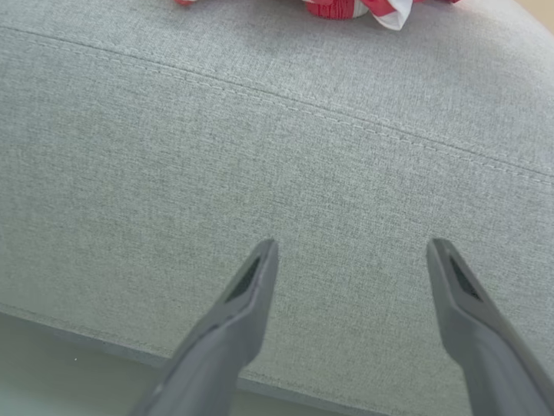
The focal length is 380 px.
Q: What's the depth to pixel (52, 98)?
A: 21.7 centimeters
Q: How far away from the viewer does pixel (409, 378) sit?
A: 20.4 centimeters
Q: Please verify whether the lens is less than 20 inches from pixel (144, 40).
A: yes
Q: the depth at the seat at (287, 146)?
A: 19.4 centimeters
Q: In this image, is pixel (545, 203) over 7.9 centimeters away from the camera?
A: yes
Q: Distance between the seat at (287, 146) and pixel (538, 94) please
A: 14.9 centimeters
